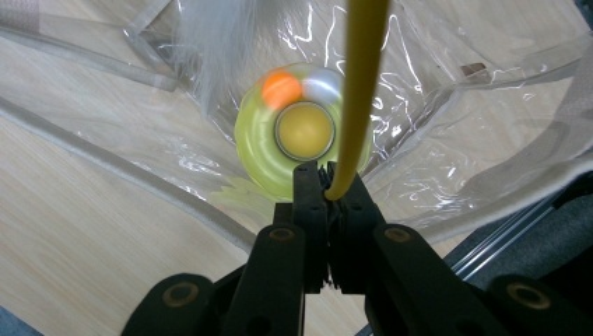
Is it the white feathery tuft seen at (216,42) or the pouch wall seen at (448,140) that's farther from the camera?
the pouch wall
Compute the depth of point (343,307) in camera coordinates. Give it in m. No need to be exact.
0.33 metres
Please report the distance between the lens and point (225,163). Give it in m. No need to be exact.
0.28 metres
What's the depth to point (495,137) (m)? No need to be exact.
0.31 metres
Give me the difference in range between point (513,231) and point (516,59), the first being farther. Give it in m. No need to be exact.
0.78 metres
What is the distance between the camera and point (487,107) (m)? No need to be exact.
0.30 metres
